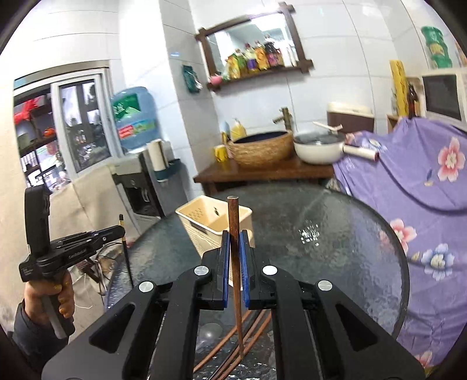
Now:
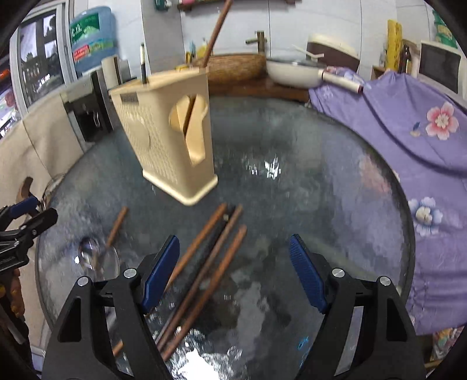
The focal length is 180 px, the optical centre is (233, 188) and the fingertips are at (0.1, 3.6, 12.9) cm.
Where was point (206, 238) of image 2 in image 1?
[251, 314]
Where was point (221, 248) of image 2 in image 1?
[261, 318]
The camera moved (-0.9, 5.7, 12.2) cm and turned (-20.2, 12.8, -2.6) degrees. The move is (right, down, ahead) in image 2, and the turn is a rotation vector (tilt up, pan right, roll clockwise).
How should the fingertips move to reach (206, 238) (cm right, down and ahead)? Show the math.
Same point in image 1: (251, 314)
Lens distortion: too large to triangulate
Estimated depth: about 19.6 cm
Right of the camera: about -3.0 cm
Down from the camera: about 5.6 cm
From the fingertips = (right, down, depth) - fingertips = (-3.0, 5.6, 19.6) - (0.1, 3.6, 12.9) = (-3.1, 2.0, 6.7) cm
Is that point where the fingertips would close? no
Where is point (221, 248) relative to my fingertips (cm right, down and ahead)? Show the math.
Same point in image 1: (261, 318)
Lens distortion: too large to triangulate
Estimated depth: about 18.7 cm
Right of the camera: about -1.3 cm
Down from the camera: about 6.4 cm
From the fingertips = (right, down, depth) - fingertips = (-1.3, 6.4, 18.7) - (0.1, 3.6, 12.9) = (-1.4, 2.8, 5.8) cm
Is that point where the fingertips would close? no
